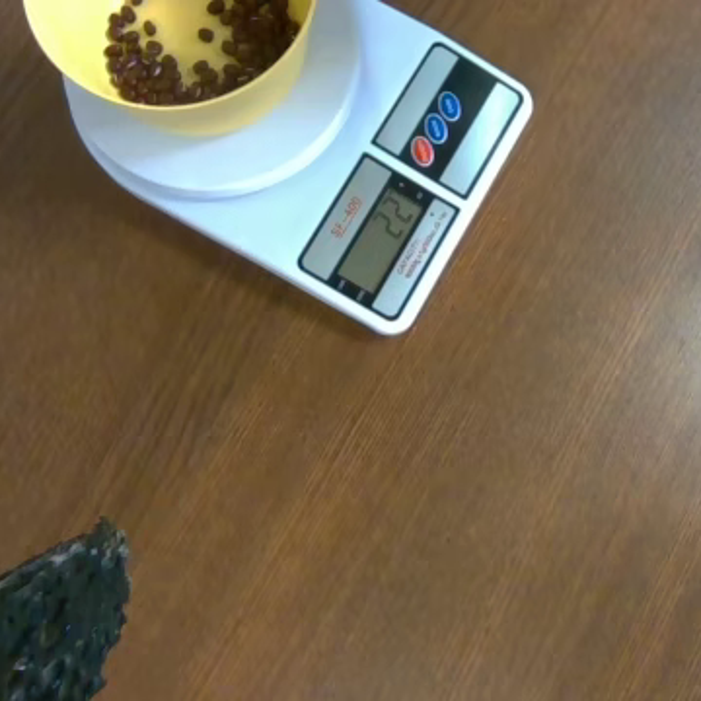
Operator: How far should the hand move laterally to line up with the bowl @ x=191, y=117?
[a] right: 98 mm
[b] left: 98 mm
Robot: [b] left: 98 mm
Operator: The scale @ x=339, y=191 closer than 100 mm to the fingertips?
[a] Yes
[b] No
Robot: [b] No
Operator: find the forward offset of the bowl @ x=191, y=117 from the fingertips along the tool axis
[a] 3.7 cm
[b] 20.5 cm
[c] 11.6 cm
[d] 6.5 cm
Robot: [b] 20.5 cm
